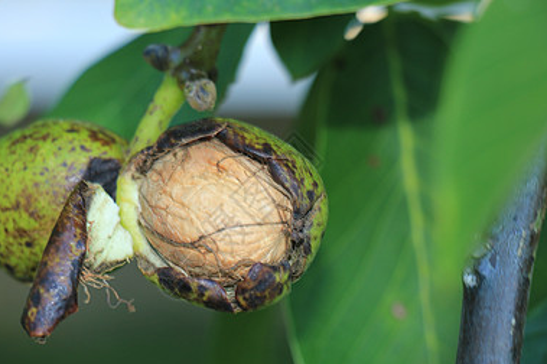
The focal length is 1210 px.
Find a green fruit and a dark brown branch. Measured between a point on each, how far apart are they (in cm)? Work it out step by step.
Green fruit: at (222, 214), depth ≈ 27.3 cm
Dark brown branch: at (192, 64), depth ≈ 29.5 cm
Difference across the image ≈ 3.7 cm
Depth difference = 29.5 - 27.3 = 2.2 cm
Straight-line distance = sqrt(difference across the image^2 + depth difference^2) = sqrt(3.7^2 + 2.2^2) = 4.3 cm
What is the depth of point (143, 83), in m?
0.349
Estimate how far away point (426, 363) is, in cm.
33.7
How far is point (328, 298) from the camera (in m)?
0.354
